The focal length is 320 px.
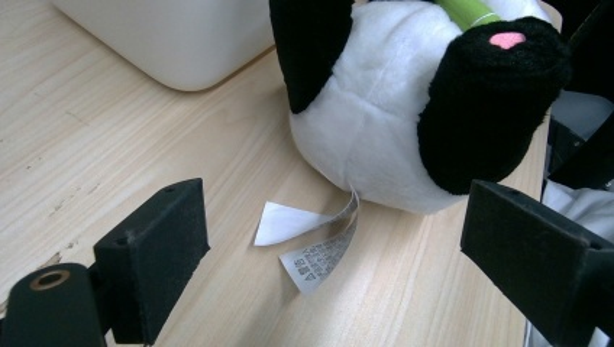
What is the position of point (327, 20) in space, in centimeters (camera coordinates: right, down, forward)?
(1.1, -7.7, 15.8)

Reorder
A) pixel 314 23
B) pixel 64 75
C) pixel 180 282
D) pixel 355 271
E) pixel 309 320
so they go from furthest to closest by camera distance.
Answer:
1. pixel 64 75
2. pixel 355 271
3. pixel 309 320
4. pixel 314 23
5. pixel 180 282

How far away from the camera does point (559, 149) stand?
1.287 m

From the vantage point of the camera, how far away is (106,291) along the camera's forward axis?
6.3cm

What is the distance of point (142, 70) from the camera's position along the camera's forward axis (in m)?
0.234

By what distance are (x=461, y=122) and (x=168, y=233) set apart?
4.71 inches

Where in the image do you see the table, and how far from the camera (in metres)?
(109, 138), 0.208 metres

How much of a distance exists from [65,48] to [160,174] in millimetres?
133

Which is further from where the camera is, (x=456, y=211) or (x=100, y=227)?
(x=456, y=211)

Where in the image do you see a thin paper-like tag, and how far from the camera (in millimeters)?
(319,246), 201 millimeters

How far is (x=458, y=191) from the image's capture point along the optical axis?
164mm

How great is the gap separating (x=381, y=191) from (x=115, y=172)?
0.164 m

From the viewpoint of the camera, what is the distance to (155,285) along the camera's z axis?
0.071 m

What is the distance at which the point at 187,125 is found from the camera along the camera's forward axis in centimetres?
22.6

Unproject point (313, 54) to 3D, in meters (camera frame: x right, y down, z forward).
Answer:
(0.003, -0.063, 0.166)

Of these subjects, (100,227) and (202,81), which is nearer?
(100,227)

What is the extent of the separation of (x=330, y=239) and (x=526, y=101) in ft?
0.432

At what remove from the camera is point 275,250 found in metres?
0.195

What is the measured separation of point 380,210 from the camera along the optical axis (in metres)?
0.225
